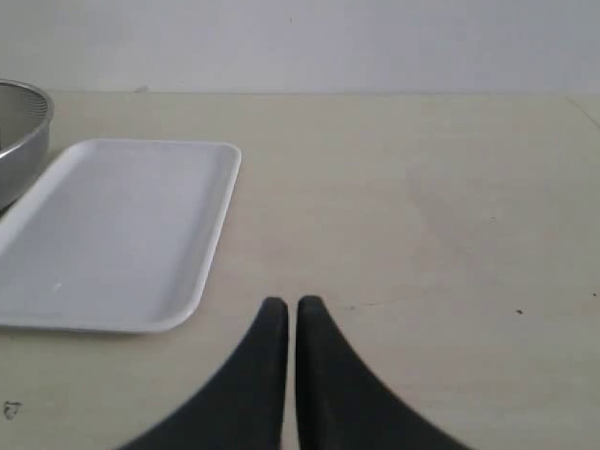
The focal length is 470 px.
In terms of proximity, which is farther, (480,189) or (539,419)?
(480,189)

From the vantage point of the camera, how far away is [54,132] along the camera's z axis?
55.7 centimetres

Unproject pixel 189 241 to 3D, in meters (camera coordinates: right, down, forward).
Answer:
(-0.093, 0.014, 0.394)

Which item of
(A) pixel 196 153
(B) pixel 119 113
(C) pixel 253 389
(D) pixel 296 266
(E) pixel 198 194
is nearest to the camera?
(C) pixel 253 389

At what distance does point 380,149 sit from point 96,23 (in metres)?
0.397

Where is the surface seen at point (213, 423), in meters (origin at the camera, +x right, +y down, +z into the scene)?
(-0.012, 0.027, 0.066)

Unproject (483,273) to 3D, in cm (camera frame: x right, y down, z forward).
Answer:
(14.1, 3.7, 36.7)

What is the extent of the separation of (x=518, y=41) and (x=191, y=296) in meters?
0.528

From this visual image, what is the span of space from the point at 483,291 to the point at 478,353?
0.193 feet

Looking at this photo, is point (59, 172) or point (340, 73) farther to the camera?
point (340, 73)

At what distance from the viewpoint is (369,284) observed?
14.04 inches

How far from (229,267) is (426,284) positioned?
0.152 metres

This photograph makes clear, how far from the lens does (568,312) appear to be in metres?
0.335

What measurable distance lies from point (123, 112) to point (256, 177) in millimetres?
247

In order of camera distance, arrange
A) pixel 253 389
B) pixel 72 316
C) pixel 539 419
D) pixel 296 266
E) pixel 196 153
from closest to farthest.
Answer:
pixel 253 389, pixel 539 419, pixel 72 316, pixel 296 266, pixel 196 153

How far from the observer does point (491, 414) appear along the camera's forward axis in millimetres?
275

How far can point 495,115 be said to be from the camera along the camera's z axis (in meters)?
0.597

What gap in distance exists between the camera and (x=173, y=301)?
0.341m

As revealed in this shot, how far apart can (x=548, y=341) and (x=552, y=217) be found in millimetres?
150

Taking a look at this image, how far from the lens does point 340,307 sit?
338 millimetres

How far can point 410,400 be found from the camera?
0.281m

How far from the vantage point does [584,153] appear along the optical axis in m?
0.519

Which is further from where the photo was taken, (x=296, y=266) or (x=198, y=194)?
(x=198, y=194)
